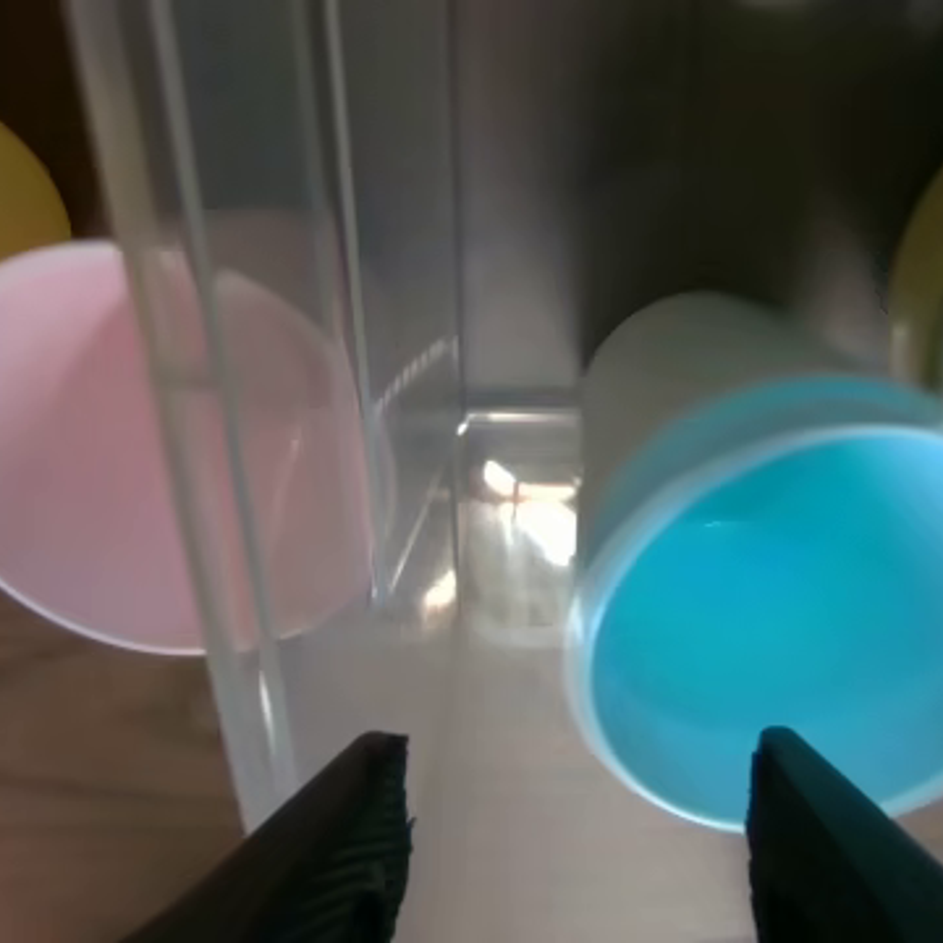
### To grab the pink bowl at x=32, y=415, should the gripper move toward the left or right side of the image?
left

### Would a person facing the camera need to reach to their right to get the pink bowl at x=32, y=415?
yes

